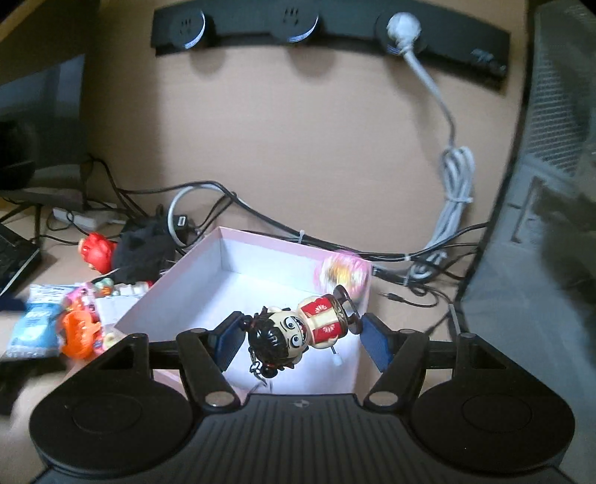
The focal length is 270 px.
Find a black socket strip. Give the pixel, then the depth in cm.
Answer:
(327, 27), 23.5 cm

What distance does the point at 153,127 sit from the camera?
0.362m

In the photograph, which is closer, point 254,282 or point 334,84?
point 334,84

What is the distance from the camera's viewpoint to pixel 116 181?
0.428 meters

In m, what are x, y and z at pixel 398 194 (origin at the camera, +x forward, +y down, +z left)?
(0.332, -0.071, -0.118)

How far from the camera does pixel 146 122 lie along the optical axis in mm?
359

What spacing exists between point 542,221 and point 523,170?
0.059 metres

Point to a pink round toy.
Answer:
[345, 275]

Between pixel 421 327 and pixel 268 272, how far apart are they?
0.643 feet

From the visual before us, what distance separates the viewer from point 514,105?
0.752 ft

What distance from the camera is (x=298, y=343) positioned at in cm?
12.3

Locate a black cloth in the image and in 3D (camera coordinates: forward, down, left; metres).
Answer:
[143, 246], at (0.288, -0.006, 0.186)

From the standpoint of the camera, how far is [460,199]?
0.934 feet

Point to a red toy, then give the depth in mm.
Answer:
(97,251), 297 mm

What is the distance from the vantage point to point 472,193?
0.963 ft

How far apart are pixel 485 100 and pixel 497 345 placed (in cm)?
26.8

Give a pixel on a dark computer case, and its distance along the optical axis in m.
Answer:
(539, 223), 0.208 m

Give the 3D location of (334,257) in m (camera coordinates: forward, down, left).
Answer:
(0.295, 0.006, -0.032)

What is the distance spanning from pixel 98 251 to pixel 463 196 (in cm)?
46.0

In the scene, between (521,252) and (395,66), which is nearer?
(521,252)

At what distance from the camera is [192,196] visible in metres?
0.406

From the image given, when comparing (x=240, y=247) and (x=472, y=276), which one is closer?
(x=472, y=276)
